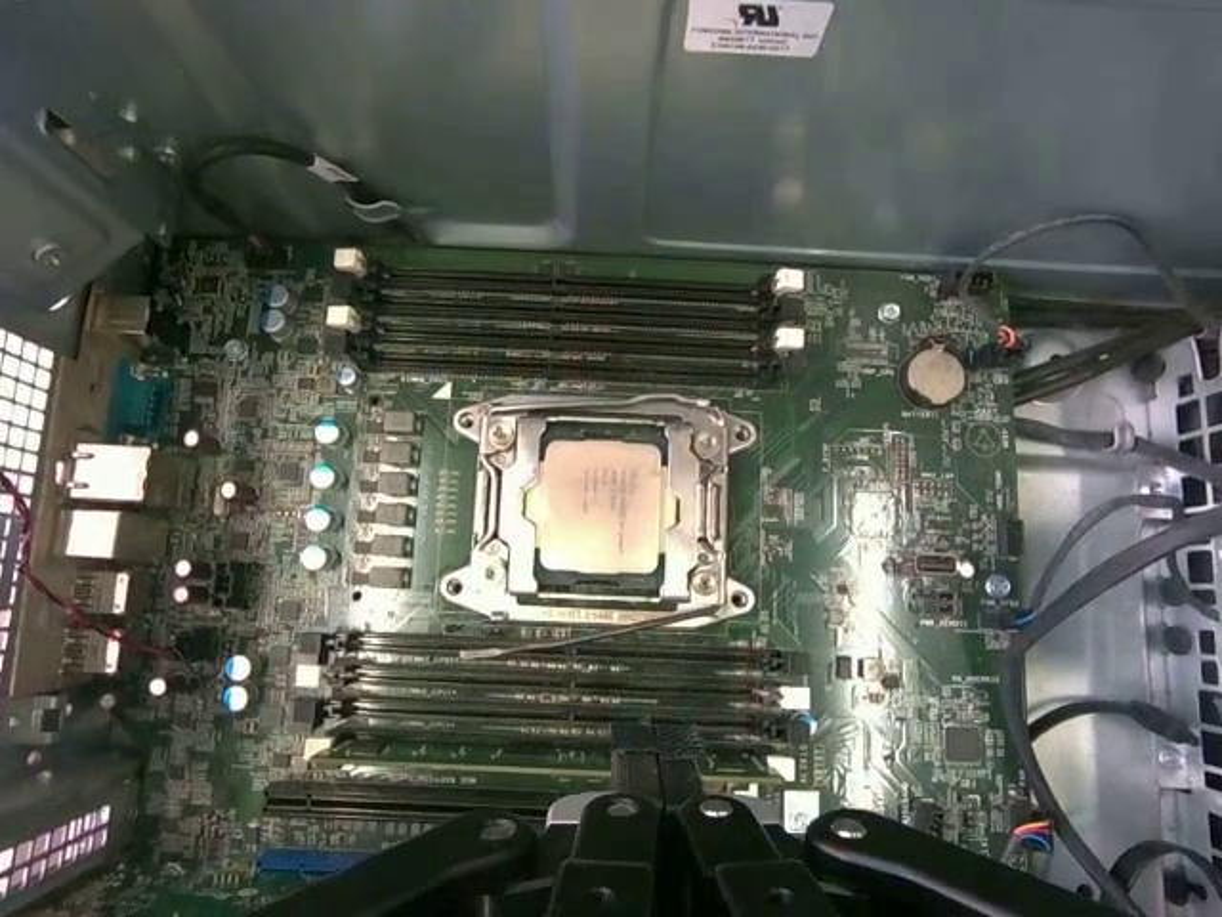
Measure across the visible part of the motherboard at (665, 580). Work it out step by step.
Physical size: about 29.0 cm
Edges: (143, 578), (1012, 582)
Apparent size = sqrt((1012 - 143)^2 + (582 - 578)^2) = 869 px
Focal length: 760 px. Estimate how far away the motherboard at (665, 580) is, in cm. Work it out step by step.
Depth = focal length * physical size / apparent size = 760 * 29.0 / 869 = 25.4 cm
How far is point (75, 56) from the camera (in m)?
0.179
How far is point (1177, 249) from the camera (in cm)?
25.4
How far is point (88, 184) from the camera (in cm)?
19.6
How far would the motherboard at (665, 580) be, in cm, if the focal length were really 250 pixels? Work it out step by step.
Depth = focal length * physical size / apparent size = 250 * 29.0 / 869 = 8.3 cm
